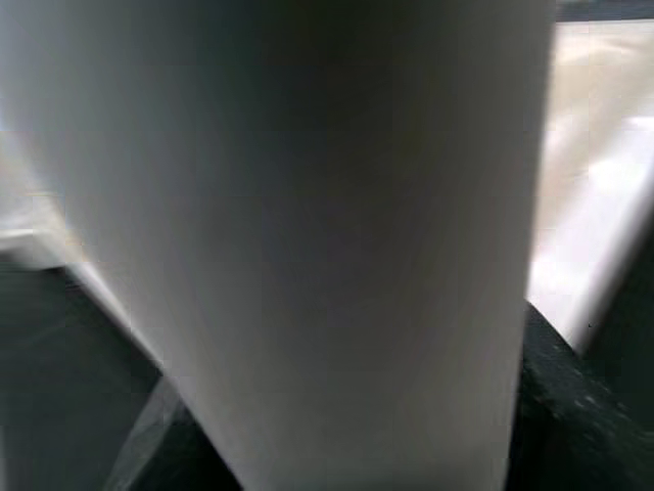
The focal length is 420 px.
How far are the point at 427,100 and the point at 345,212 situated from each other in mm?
15

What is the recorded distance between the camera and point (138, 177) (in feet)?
0.167

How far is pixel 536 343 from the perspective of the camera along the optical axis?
63mm

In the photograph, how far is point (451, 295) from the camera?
0.172ft

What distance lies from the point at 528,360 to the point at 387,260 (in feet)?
0.098

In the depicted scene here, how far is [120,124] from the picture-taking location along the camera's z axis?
0.161ft

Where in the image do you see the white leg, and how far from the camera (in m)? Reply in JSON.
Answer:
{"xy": [306, 225], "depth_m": 0.049}

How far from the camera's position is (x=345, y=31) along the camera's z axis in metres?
0.043

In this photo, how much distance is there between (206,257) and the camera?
0.052 m

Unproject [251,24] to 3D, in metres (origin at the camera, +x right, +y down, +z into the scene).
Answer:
(-0.008, -0.022, 0.042)

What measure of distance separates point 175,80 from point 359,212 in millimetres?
25

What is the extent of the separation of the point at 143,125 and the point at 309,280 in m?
0.027

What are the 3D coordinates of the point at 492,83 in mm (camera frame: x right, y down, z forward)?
(18, -18, 46)

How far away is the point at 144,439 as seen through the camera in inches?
2.39

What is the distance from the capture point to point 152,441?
0.198 feet
